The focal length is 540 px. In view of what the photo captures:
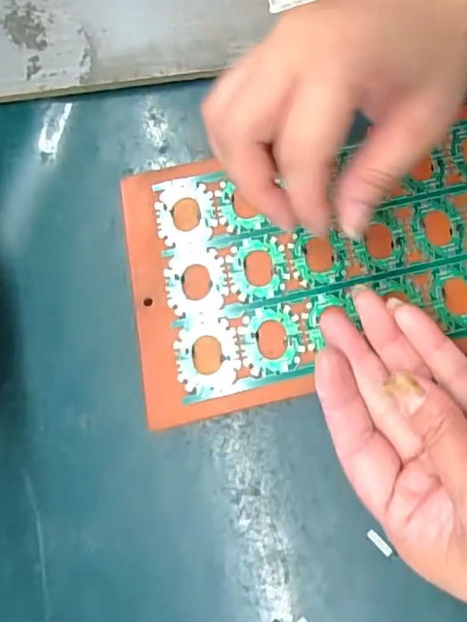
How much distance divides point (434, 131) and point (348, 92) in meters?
0.046

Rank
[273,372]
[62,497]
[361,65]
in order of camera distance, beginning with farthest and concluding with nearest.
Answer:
[62,497], [273,372], [361,65]

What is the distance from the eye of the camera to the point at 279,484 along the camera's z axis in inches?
12.00

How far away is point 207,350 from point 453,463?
143 mm

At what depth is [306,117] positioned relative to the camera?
18.6 cm

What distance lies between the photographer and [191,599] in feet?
1.010

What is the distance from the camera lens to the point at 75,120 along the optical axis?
34.3 centimetres

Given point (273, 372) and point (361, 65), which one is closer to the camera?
point (361, 65)

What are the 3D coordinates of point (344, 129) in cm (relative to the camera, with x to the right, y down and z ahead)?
(4.1, -6.8, 18.6)

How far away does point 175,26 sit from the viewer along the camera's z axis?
0.324 m

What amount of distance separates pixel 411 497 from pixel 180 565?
0.139 metres

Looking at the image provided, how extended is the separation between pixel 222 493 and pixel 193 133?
20.3 centimetres

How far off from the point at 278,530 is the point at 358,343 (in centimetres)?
11.7

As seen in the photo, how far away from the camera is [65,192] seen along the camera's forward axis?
33.6cm

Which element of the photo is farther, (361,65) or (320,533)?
(320,533)

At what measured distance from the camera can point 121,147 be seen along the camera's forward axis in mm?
338

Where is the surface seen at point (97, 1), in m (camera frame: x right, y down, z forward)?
(-0.085, -0.200, 0.335)

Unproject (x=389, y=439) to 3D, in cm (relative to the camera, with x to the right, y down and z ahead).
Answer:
(6.7, 5.1, 23.0)

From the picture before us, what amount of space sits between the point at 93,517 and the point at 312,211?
20.1cm

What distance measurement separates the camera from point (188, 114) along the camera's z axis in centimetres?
32.9

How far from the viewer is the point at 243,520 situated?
30.5 centimetres

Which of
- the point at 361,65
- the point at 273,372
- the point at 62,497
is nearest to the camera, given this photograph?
the point at 361,65
